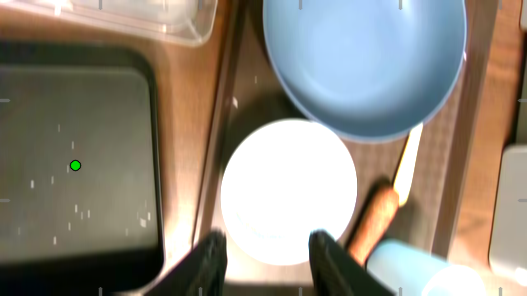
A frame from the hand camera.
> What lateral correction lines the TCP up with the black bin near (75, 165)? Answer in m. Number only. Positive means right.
-0.157
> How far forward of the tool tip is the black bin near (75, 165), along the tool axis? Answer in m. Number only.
0.120
